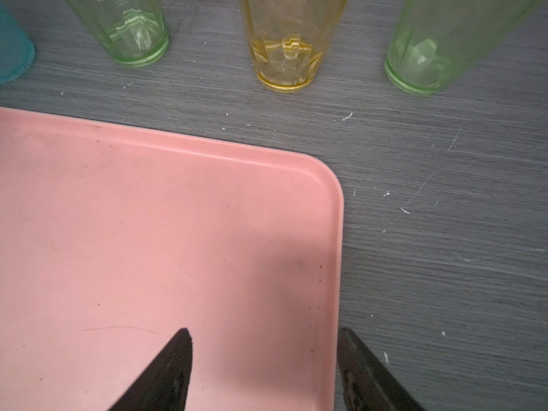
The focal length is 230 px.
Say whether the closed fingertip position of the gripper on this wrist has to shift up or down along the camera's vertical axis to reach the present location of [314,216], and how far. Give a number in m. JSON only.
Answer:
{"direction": "up", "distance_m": 0.043}

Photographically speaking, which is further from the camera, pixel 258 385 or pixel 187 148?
pixel 187 148

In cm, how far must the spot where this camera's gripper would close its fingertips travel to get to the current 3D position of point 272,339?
6.0

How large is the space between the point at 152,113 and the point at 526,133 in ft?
1.06

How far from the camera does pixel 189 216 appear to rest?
170mm

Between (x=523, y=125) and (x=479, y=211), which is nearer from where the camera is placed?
(x=479, y=211)

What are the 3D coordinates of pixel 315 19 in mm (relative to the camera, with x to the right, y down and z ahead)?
(27, -115, 153)

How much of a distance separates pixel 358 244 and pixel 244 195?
0.09 m

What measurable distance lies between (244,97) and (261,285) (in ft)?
0.50

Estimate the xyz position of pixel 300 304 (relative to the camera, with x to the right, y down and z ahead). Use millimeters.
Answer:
(17, 62, 153)

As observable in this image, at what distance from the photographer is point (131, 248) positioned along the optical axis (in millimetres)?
161

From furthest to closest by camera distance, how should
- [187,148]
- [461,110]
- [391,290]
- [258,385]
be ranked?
1. [461,110]
2. [187,148]
3. [391,290]
4. [258,385]

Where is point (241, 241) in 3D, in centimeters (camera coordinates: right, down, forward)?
(-2.4, 2.5, 16.5)

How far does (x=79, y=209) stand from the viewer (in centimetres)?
16.9

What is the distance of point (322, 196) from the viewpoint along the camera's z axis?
6.98 inches

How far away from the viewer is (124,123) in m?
0.20

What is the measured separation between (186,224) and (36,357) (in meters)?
0.12

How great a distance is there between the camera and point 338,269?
0.15 meters

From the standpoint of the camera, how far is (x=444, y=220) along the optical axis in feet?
0.58

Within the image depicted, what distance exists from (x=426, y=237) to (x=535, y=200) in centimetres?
9.4

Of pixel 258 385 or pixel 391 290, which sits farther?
pixel 391 290

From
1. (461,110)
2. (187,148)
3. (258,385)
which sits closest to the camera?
(258,385)

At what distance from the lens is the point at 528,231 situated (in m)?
0.18

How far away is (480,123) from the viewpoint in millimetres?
204

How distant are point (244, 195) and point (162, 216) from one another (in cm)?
6.2

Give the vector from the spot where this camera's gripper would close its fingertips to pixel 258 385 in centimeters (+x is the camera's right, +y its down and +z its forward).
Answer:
(-0.6, 5.2, 4.4)

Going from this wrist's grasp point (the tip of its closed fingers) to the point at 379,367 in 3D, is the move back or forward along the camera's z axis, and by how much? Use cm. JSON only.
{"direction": "back", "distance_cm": 2.5}
